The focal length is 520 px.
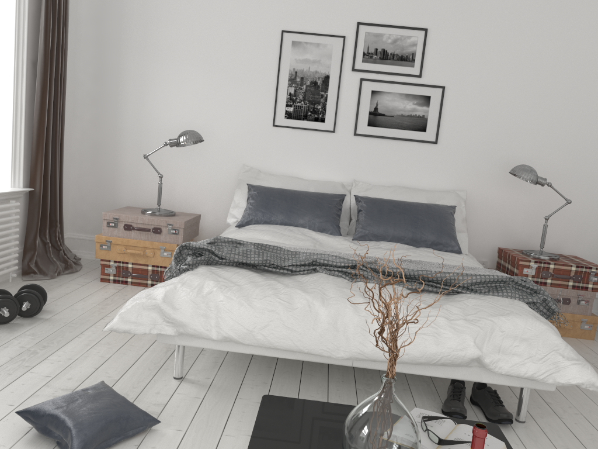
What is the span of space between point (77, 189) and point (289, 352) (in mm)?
3172

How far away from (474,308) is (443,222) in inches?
61.5

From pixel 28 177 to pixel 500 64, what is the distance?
3.95m

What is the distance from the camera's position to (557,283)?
3.86 m

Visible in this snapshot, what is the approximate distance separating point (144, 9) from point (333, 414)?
3978 mm

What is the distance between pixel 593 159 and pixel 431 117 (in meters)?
1.42

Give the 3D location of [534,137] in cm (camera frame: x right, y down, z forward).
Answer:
(201, -74, 441)

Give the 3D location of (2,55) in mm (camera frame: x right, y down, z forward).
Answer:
(-2160, -1226, 3767)

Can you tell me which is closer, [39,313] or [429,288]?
[429,288]

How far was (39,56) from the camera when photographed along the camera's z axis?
3874 mm

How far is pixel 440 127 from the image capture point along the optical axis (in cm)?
445

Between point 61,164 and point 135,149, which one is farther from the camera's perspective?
point 135,149

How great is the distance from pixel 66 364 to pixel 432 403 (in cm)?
184

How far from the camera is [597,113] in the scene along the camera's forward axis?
4.36 m

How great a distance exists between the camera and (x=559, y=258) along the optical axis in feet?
13.5

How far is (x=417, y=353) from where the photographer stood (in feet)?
7.44

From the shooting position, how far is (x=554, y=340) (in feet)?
7.60

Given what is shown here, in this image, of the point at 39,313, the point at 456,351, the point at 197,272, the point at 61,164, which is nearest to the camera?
the point at 456,351

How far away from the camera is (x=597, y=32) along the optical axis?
4.28 m

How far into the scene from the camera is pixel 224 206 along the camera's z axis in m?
4.65

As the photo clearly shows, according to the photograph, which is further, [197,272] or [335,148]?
[335,148]

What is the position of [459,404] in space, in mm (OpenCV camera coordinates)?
(750, 840, 2423)

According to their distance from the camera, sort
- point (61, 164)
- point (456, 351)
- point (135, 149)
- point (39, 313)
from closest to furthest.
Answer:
point (456, 351)
point (39, 313)
point (61, 164)
point (135, 149)
